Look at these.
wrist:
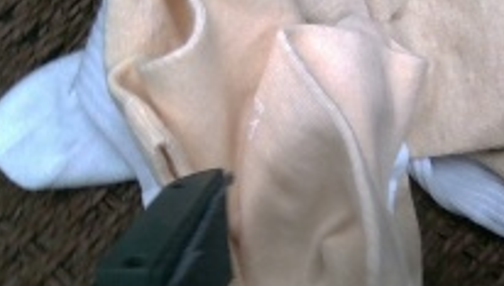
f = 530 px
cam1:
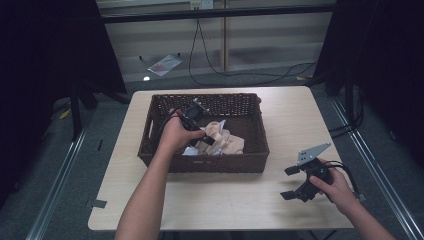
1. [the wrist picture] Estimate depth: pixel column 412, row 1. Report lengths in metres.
0.190
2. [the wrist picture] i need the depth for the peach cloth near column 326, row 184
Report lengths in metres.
0.131
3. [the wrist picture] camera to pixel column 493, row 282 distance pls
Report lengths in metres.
0.181
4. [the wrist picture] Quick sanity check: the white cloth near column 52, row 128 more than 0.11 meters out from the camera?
Yes
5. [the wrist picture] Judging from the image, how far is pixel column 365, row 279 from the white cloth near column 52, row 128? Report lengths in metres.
0.112
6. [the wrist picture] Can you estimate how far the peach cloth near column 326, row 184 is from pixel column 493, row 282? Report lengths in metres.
0.094
